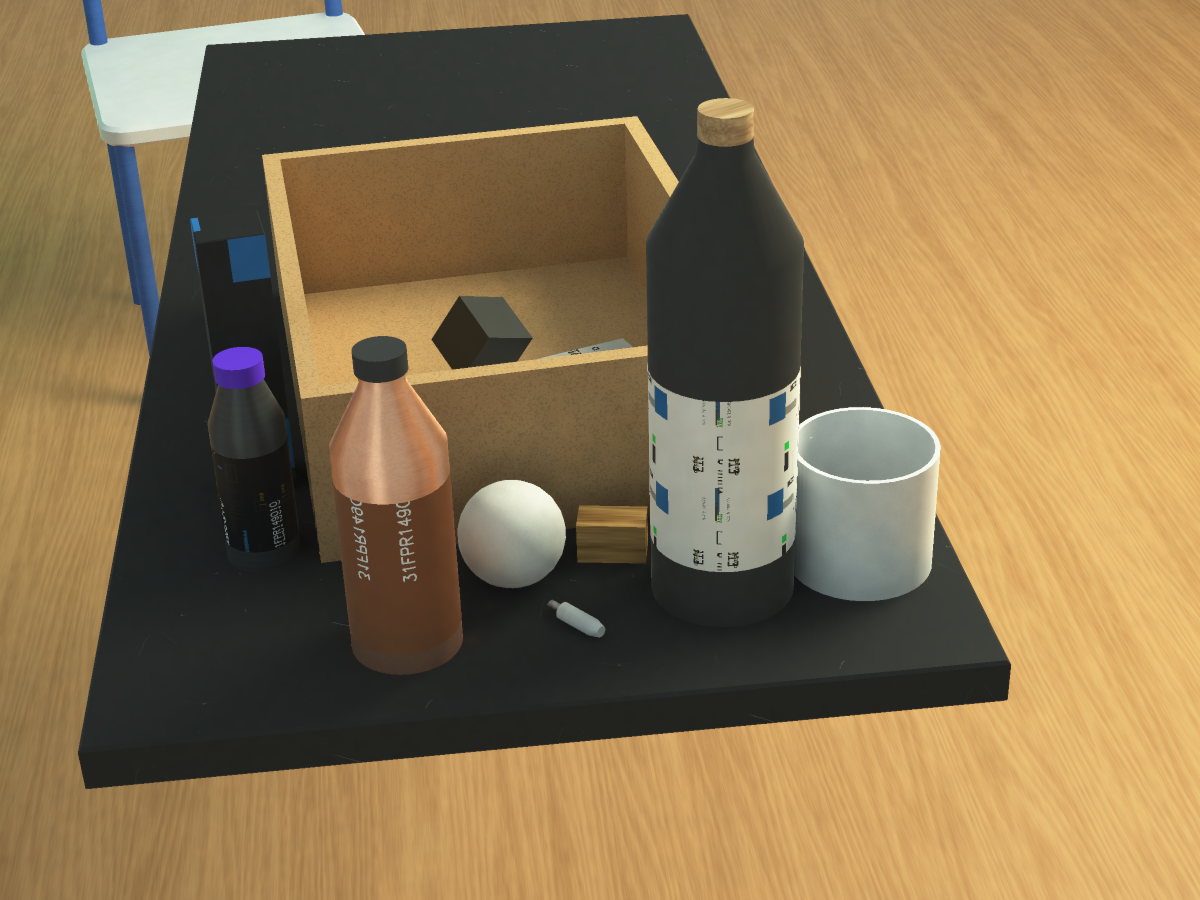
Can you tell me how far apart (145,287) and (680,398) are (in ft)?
6.349

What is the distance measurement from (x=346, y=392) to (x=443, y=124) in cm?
75.9

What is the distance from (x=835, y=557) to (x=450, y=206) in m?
0.528

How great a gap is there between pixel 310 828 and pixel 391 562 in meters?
1.138

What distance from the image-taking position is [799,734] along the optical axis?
2.254m

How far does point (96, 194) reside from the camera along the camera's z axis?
12.135 ft

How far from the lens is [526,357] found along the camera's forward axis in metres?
1.444

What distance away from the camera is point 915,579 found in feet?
3.851

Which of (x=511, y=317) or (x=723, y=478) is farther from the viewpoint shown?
(x=511, y=317)

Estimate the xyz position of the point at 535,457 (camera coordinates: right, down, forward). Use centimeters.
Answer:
(-4.1, 0.5, 121.3)

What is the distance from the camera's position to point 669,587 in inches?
45.40

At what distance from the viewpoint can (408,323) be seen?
149.7 centimetres

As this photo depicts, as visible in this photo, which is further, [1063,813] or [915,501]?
[1063,813]

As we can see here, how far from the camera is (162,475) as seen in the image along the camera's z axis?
4.320 ft

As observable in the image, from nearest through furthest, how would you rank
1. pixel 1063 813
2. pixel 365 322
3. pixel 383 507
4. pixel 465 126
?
pixel 383 507 < pixel 365 322 < pixel 465 126 < pixel 1063 813

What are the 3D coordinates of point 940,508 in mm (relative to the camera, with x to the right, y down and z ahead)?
(473, 81, 2664)

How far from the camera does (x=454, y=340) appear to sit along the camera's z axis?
4.392ft
